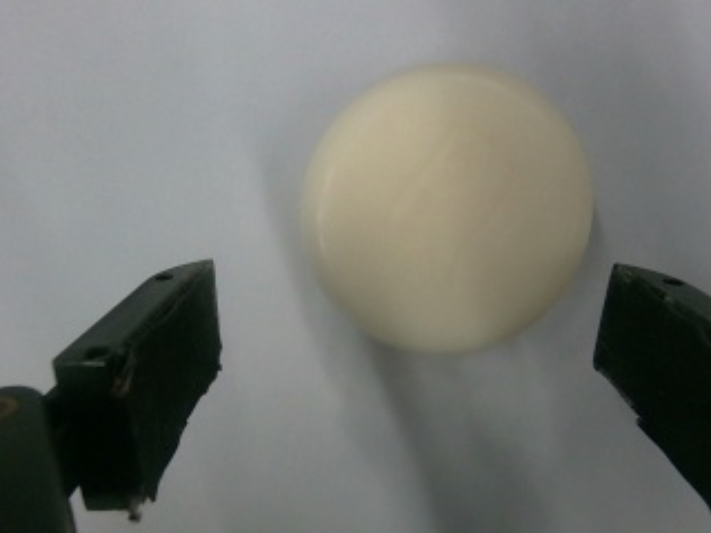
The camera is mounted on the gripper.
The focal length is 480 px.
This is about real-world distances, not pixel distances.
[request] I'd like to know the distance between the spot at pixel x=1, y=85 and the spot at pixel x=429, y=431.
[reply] 16.6 cm.
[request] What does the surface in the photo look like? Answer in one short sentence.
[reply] It is a plain, smooth, pale grey or white surface.
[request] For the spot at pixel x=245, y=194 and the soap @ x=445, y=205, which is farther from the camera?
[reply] The spot at pixel x=245, y=194.
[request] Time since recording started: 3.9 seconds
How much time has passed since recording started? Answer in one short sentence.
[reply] 3.9 seconds have passed since recording started.
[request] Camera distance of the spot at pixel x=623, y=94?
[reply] 13.3 cm.
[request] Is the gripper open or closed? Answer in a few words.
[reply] It is open.
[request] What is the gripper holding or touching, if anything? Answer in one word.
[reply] Nothing
